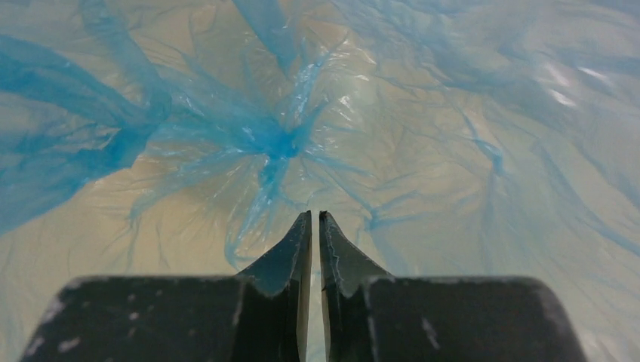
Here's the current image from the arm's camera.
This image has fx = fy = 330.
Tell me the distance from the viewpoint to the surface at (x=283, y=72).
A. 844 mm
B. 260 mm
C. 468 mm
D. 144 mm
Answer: B. 260 mm
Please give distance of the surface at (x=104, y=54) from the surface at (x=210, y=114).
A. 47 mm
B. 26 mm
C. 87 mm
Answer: C. 87 mm
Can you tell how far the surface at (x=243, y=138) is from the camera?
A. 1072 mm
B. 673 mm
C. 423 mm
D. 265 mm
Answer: D. 265 mm
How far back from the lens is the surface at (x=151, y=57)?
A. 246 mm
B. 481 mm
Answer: A. 246 mm
